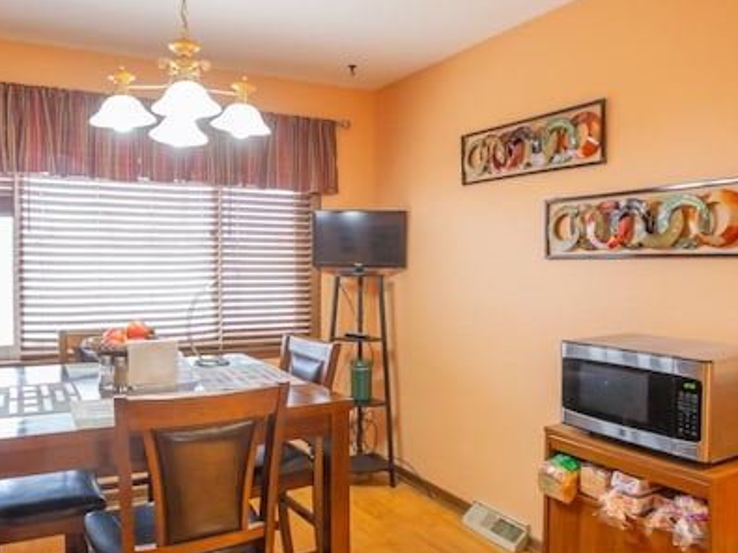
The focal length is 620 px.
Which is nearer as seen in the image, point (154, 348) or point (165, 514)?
point (165, 514)

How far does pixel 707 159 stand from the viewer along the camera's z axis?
228cm

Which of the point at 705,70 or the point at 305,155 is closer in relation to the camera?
the point at 705,70

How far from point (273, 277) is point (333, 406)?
81.5 inches

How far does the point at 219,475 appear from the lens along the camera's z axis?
5.43 feet

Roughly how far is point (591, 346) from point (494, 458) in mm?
1292

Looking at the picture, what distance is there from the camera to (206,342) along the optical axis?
3783 millimetres

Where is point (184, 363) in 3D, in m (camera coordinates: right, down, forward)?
(-0.80, 0.38, 2.69)

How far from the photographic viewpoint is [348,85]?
13.6 ft

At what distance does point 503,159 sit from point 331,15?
1093 mm

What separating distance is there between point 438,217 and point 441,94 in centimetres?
72

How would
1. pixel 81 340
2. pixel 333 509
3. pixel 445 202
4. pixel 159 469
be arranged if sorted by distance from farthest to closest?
1. pixel 445 202
2. pixel 81 340
3. pixel 333 509
4. pixel 159 469

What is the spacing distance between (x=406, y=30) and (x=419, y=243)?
126 centimetres

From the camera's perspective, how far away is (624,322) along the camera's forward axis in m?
2.58

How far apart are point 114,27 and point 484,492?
3035 millimetres

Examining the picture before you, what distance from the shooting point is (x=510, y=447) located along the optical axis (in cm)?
314

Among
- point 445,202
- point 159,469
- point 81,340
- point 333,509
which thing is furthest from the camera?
point 445,202

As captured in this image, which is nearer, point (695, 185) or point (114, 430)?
point (114, 430)

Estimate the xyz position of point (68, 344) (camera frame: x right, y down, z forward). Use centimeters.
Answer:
(-140, 32, 287)

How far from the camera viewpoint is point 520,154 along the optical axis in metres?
3.05

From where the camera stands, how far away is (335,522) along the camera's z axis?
203 cm

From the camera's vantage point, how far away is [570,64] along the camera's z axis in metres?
2.80

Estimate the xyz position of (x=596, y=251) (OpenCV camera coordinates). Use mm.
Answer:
(964, -107, 2670)
